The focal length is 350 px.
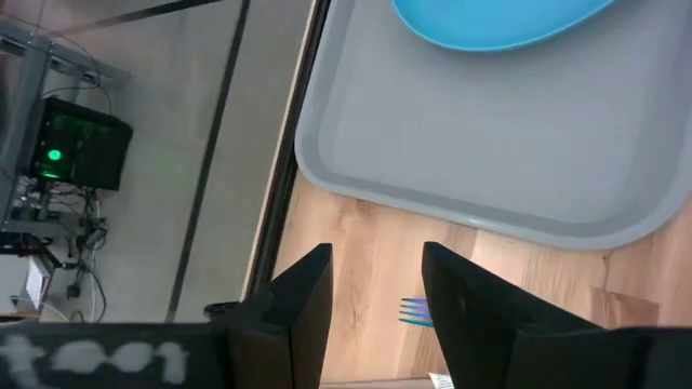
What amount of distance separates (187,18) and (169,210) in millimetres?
1322

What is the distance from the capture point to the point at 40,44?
213.3cm

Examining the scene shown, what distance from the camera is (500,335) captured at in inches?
2.49

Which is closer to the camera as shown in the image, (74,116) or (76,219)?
(74,116)

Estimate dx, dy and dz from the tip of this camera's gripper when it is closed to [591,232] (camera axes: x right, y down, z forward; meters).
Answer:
(0.171, 0.007, 0.148)

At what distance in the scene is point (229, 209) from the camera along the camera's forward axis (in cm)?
181.3

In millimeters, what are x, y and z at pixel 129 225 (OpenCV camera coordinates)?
(-1448, 183, 2295)

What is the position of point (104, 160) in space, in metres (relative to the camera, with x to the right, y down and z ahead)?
(-1.652, -0.252, 2.348)

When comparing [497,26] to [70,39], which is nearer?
[497,26]

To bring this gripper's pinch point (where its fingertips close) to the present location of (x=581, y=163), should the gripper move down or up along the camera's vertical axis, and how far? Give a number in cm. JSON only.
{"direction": "up", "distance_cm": 4.7}

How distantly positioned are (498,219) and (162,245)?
2.18 metres

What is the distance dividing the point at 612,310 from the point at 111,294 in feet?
8.96

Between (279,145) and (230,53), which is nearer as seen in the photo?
(279,145)

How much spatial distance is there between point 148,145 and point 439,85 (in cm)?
245.6

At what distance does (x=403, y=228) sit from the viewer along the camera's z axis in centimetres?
35.5

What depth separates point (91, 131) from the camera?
227.5cm

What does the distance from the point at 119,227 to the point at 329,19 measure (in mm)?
2500

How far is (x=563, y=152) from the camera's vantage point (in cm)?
28.9

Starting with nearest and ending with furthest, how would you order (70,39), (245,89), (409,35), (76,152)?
1. (409,35)
2. (245,89)
3. (76,152)
4. (70,39)

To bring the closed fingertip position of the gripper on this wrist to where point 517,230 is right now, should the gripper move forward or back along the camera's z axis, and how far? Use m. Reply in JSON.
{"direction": "forward", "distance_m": 0.170}

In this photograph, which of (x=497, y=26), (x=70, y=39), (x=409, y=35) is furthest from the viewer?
(x=70, y=39)

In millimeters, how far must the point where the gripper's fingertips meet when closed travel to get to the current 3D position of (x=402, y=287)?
250

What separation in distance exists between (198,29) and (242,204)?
1316 mm

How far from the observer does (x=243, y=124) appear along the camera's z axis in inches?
73.63

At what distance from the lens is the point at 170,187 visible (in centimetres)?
212.9

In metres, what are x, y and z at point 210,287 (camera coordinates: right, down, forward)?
(-0.709, 0.464, 1.792)

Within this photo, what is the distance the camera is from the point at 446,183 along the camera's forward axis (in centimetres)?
33.7
